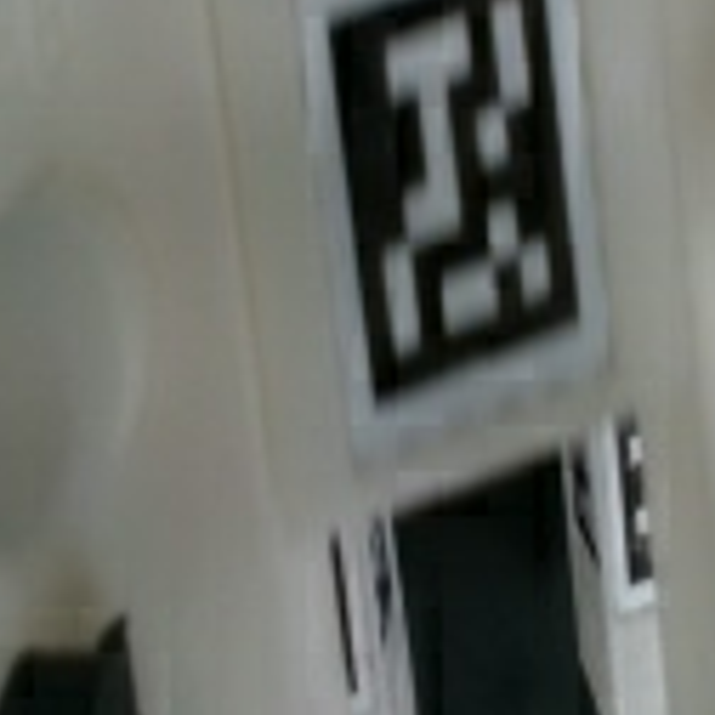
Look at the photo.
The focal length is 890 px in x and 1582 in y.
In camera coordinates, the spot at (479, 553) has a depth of 20.3 cm.
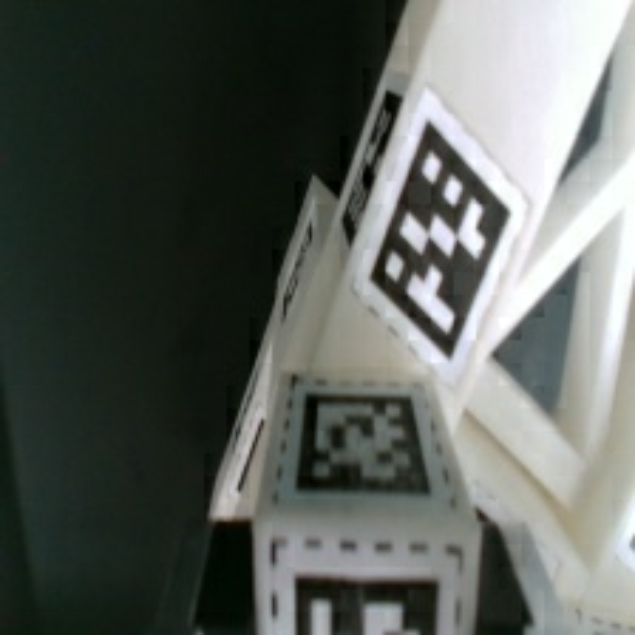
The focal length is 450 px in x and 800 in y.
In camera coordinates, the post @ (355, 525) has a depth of 6.0 cm.
